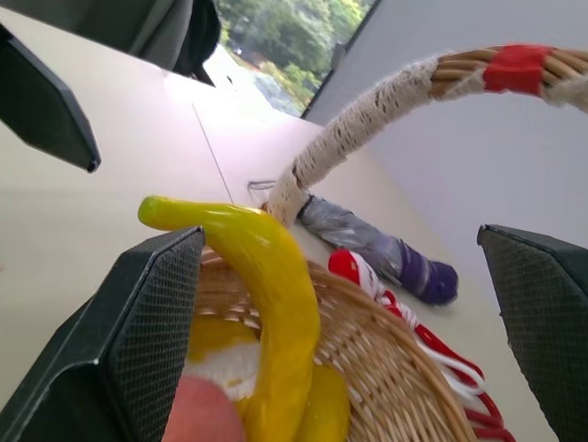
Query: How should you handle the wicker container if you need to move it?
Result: Lift it gently by its handle, keeping it level.
Query: depth of pixel (308, 182)
Result: 19.7 cm.
Query: Need the closer of pixel (356, 407) and pixel (43, 149) to the camera.
Result: Pixel (43, 149).
Query: Is the camera more than 8.4 cm away from the banana seen at (277, 302)?
Result: Yes.
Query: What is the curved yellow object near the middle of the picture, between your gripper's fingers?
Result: A banana, possibly a fake one.
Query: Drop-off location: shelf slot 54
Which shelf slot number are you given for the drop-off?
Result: Slot 54
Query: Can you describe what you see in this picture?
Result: Your gripper is open over a wicker basket holding a yellow banana and other yellow and pinkish items, with a grey and purple bundle and red and white cord nearby on a pale surface and a window in the background.
Query: Which one is closer up, pixel (515, 294) or pixel (220, 385)?
Result: Pixel (515, 294).
